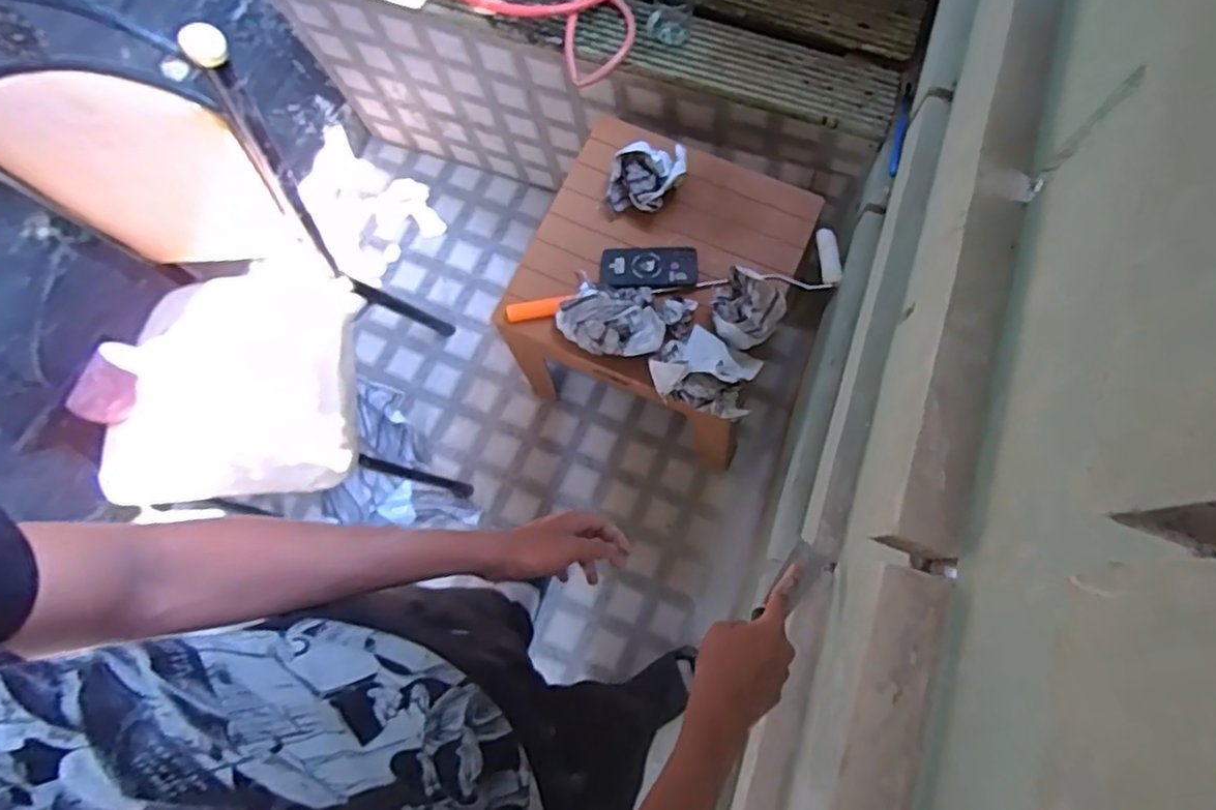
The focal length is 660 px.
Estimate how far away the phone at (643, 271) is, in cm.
116.4
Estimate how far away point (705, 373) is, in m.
1.020
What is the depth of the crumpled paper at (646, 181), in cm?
116.7
